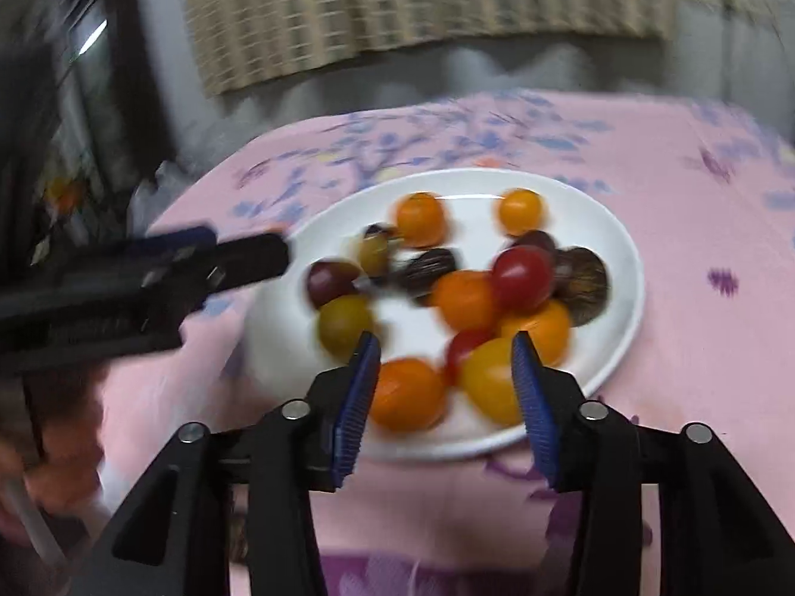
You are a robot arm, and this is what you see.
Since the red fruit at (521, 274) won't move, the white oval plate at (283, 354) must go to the right in the image to meet it.
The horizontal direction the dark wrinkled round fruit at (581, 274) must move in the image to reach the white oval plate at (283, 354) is left.
